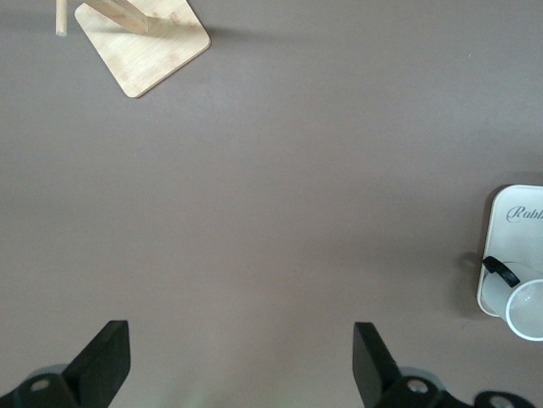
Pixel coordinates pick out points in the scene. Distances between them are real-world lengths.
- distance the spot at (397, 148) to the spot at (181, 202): 36.2 cm
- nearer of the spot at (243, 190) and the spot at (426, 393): the spot at (426, 393)
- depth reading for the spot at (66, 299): 68.0 cm
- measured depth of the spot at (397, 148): 60.3 cm
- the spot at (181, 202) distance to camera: 63.6 cm
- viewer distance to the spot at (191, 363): 69.1 cm
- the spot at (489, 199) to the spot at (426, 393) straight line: 59.7 cm
